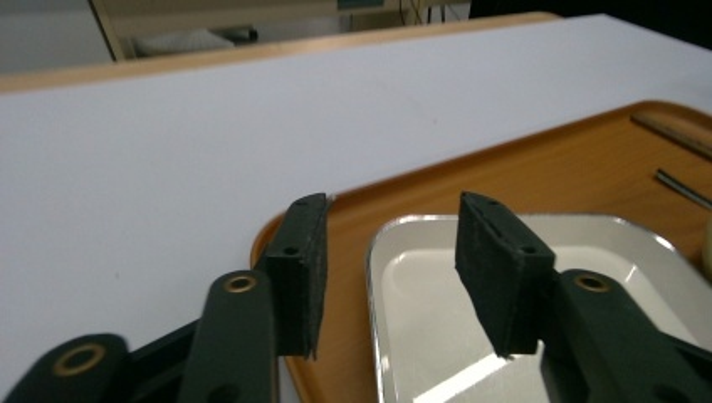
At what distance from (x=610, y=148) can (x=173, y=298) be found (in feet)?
1.01

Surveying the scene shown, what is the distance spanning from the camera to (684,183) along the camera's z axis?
0.24 meters

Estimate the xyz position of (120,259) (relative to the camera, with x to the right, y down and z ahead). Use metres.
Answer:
(-0.116, 0.029, 0.179)

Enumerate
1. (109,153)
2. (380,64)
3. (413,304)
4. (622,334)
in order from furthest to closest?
(380,64)
(109,153)
(413,304)
(622,334)

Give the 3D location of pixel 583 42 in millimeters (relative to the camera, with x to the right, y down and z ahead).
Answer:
(293, -202, 462)

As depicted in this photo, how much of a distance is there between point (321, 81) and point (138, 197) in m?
0.19

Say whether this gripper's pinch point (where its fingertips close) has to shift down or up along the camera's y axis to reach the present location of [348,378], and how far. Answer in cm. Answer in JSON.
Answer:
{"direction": "down", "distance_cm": 6.3}

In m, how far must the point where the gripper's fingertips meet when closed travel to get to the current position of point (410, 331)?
0.07

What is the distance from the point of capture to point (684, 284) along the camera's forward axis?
0.582ft

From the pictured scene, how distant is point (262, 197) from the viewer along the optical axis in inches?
8.57

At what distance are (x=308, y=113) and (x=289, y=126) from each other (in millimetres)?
24

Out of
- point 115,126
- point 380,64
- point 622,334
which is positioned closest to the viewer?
point 622,334

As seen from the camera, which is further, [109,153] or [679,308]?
[109,153]

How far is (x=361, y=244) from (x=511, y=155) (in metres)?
0.14

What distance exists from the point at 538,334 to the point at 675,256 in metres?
0.17

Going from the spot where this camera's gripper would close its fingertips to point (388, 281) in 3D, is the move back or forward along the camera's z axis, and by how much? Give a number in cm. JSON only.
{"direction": "forward", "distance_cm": 6.3}

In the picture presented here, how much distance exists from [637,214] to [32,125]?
16.21 inches

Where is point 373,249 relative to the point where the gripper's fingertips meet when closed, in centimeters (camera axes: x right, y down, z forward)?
(-0.2, 1.7, 6.6)

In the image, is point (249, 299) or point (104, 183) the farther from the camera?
point (104, 183)

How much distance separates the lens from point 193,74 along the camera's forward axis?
33.4 centimetres

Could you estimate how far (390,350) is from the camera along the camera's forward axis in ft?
0.49

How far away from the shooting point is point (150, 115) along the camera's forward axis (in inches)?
11.01

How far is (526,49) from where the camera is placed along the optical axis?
431 mm

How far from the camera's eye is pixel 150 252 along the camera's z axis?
18.3 cm

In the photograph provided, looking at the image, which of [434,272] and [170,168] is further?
[170,168]

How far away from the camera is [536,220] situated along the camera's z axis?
0.644 ft

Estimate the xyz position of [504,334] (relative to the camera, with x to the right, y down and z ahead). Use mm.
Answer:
(31, 28, 76)
